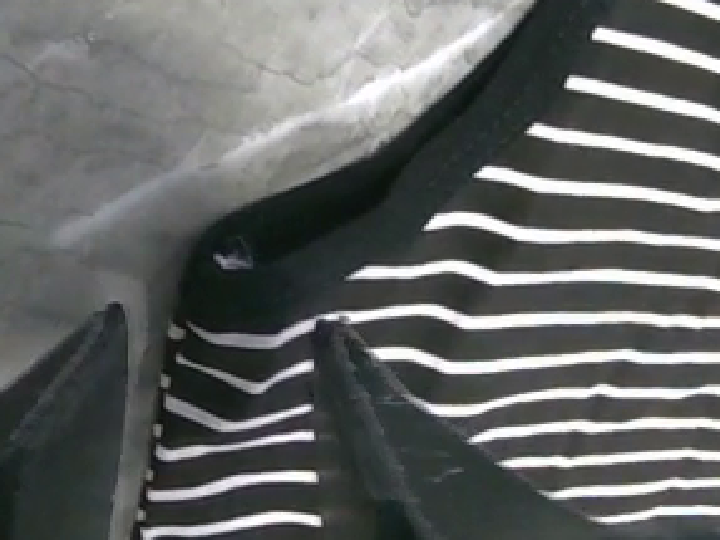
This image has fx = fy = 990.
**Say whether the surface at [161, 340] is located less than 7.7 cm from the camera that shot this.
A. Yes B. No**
B

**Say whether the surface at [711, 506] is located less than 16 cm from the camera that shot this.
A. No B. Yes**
A

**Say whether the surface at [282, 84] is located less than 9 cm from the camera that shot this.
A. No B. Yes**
A

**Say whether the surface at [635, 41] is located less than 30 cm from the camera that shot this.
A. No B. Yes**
B

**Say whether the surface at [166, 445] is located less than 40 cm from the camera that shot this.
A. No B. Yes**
B

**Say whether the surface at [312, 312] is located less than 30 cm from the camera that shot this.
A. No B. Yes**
B

